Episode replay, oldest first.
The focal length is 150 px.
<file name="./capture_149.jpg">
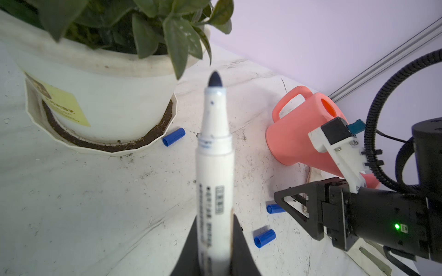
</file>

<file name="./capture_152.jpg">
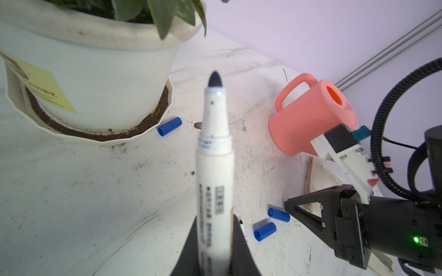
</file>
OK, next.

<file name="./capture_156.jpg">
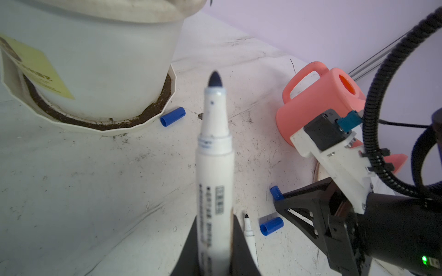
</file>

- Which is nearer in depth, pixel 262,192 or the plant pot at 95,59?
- The plant pot at 95,59
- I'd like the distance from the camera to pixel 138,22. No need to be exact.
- 8 cm
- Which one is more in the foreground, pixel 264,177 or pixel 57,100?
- Pixel 57,100
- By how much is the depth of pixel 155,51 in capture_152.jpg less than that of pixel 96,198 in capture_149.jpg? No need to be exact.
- 6 cm
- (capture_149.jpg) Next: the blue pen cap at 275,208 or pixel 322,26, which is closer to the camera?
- The blue pen cap at 275,208
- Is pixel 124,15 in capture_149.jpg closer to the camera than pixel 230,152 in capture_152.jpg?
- No
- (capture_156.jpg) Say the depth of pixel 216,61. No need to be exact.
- 31 cm
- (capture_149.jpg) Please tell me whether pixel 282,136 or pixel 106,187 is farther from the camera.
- Pixel 282,136
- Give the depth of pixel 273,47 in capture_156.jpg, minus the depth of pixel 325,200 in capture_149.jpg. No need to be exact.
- 27 cm
